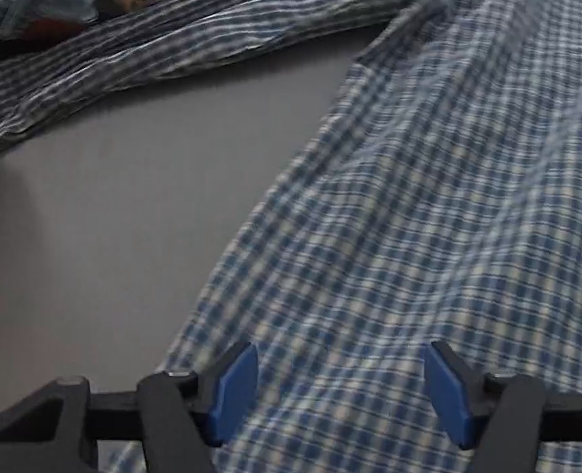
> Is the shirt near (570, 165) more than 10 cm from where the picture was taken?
yes
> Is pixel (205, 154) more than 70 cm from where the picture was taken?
no
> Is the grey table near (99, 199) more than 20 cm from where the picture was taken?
yes
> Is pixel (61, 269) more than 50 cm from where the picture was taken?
no
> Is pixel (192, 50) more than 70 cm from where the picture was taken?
no
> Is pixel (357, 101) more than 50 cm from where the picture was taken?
no
